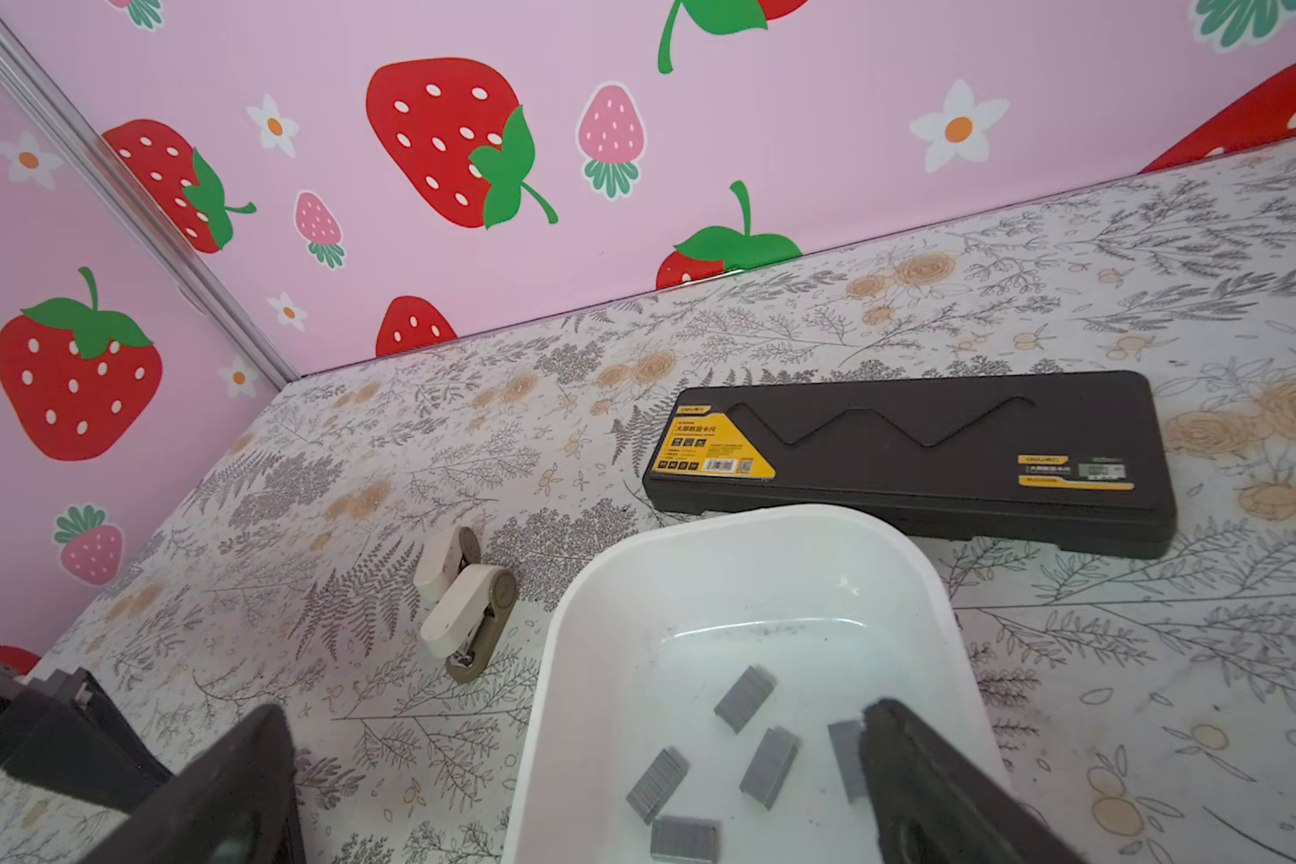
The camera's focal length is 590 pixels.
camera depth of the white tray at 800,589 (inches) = 10.9
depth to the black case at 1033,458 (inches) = 10.8
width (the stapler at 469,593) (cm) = 7.2
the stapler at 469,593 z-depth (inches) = 14.1
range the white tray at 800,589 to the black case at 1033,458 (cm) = 12.2
